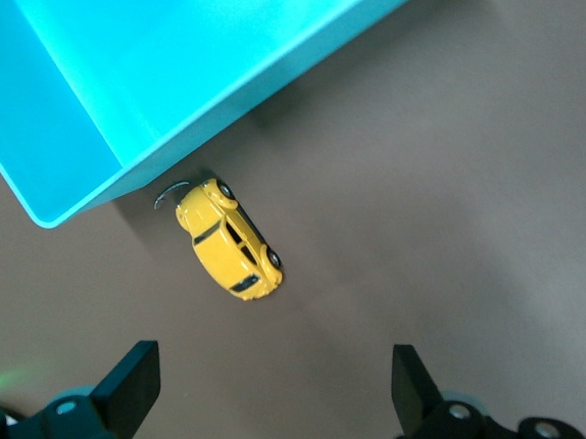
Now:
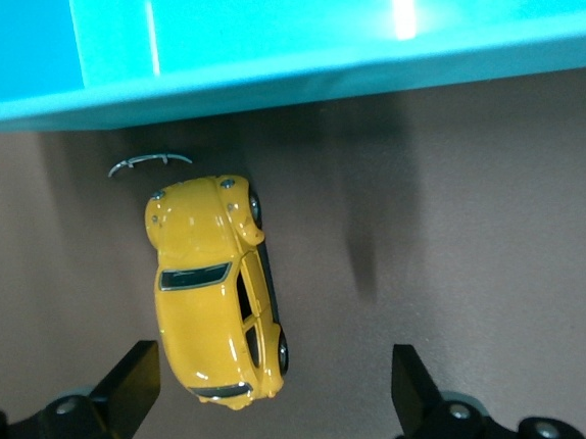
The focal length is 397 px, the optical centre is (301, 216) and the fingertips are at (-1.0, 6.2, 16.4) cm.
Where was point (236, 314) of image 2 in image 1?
[231, 241]
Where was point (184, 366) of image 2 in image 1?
[221, 277]
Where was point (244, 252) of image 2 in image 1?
[226, 213]
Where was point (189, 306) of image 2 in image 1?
[209, 246]
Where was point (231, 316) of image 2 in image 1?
[229, 243]
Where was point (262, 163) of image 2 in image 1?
[220, 167]
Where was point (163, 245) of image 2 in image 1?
[189, 226]
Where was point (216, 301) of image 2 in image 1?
[220, 239]
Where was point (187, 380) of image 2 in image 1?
[226, 284]
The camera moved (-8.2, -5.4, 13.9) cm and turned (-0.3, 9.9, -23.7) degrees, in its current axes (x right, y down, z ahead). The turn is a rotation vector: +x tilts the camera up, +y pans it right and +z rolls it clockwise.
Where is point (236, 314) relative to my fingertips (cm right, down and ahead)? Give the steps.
In image 1: (231, 241)
Lens distortion: small
Corrected for the turn = (231, 241) rotated by (0.3, -9.9, 23.7) degrees = (155, 194)
Disparity in y = 194 − 314 = -120 px
Pixels from centre = 194 − 216 = -22 px
Depth = (focal length × move down − pixels from centre × move ahead) / disparity = (397 × (-5.4) − (-22) × 13.9) / (-120) = (-2143.8 − (-305.8)) / (-120) = -1838 / (-120) = 15.3 cm
Right of the camera = (x − centre x) × depth / focal length = (236 − 301) × 15.3 / 397 = -2.5 cm
Down from the camera = (y − centre y) × depth / focal length = (314 − 216) × 15.3 / 397 = 3.8 cm
Offset = (right, down, depth) − fingertips = (-2.5, 3.8, 15.3) − (-1.0, 6.2, 16.4) = (-1.5, -2.4, -1.1) cm
Is that point where the fingertips would close? no
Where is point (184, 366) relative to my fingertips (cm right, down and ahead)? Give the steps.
In image 1: (221, 277)
Lens distortion: small
Corrected for the turn = (221, 277) rotated by (0.3, -9.9, 23.7) degrees = (129, 224)
Disparity in y = 224 − 366 = -142 px
Pixels from centre = 224 − 216 = 8 px
Depth = (focal length × move down − pixels from centre × move ahead) / disparity = (397 × (-5.4) − 8 × 13.9) / (-142) = (-2143.8 − 111.2) / (-142) = -2255 / (-142) = 15.9 cm
Right of the camera = (x − centre x) × depth / focal length = (184 − 301) × 15.9 / 397 = -4.7 cm
Down from the camera = (y − centre y) × depth / focal length = (366 − 216) × 15.9 / 397 = 6.0 cm
Offset = (right, down, depth) − fingertips = (-4.7, 6.0, 15.9) − (-1.0, 6.2, 16.4) = (-3.7, -0.2, -0.5) cm
Is that point where the fingertips would close? maybe
